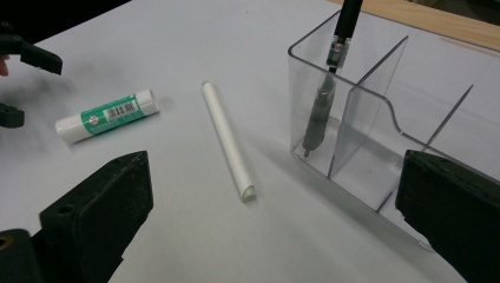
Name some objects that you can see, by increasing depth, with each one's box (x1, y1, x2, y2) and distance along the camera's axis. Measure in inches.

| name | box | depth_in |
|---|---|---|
| black pen | [303, 0, 362, 158] | 7.1 |
| white paper tube | [202, 81, 256, 202] | 8.5 |
| clear plastic organizer | [289, 12, 500, 248] | 9.9 |

